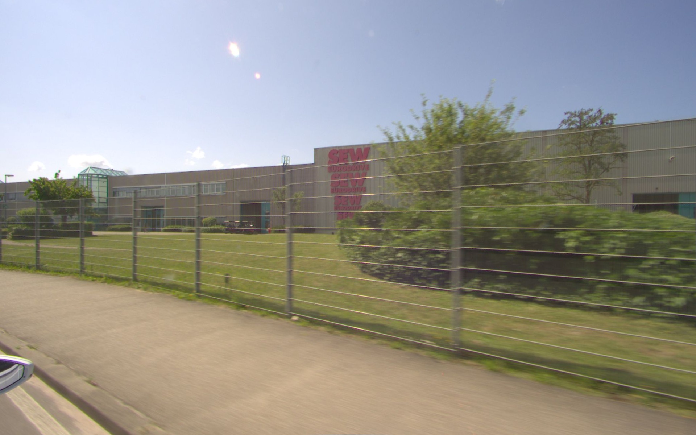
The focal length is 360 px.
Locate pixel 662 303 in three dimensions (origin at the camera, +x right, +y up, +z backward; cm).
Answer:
(378, -92, -429)

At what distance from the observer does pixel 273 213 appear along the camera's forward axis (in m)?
55.6

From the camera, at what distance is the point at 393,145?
10.8m

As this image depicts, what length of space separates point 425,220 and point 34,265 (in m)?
12.0

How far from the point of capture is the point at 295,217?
5.10 meters

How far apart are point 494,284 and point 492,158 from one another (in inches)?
282

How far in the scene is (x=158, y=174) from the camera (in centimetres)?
6465

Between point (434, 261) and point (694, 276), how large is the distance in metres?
3.20

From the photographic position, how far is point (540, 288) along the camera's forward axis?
16.5 ft

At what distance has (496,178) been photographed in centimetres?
1124

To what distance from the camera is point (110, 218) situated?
8.74 metres

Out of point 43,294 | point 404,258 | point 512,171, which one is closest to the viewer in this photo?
point 404,258

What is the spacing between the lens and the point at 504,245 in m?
5.39

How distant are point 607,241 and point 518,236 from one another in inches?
41.5

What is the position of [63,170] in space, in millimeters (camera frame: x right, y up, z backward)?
(-26065, 4711, -32522)

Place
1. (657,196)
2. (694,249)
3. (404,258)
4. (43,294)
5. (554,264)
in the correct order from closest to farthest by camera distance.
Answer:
1. (694,249)
2. (554,264)
3. (404,258)
4. (43,294)
5. (657,196)

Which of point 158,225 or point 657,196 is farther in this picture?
point 657,196

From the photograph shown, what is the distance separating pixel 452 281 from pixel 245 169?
55737 millimetres

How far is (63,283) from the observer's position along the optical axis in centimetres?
846

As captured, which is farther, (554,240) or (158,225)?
(158,225)

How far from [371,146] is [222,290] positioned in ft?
22.5

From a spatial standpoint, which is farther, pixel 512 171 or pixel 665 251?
pixel 512 171

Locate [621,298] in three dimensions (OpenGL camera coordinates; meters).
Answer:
(3.47, -0.90, -4.52)
